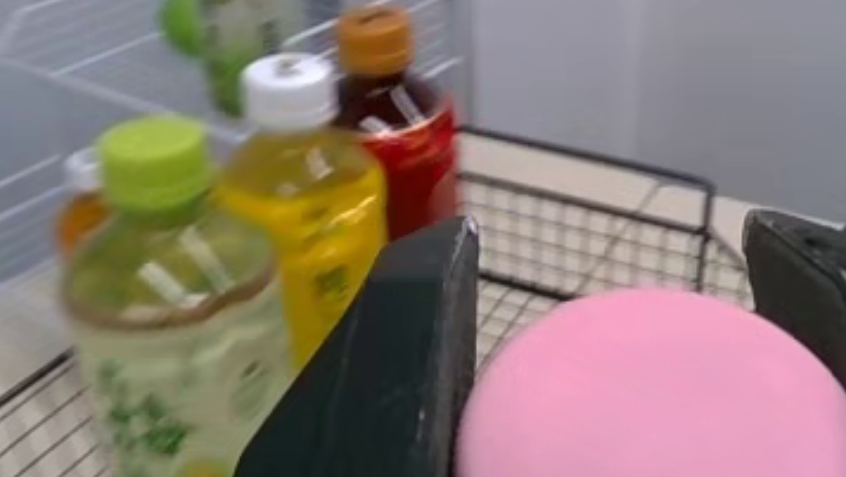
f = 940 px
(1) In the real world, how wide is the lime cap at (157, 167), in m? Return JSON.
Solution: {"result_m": 0.028}
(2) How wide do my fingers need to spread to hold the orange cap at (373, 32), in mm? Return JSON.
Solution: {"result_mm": 28}
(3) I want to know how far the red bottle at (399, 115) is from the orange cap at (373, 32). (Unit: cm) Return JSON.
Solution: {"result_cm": 3.3}
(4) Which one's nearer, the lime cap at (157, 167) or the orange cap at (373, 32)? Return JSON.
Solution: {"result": "lime cap"}
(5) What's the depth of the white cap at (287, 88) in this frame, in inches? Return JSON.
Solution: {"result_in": 11.7}
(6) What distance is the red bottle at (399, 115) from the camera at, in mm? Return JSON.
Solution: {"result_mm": 358}
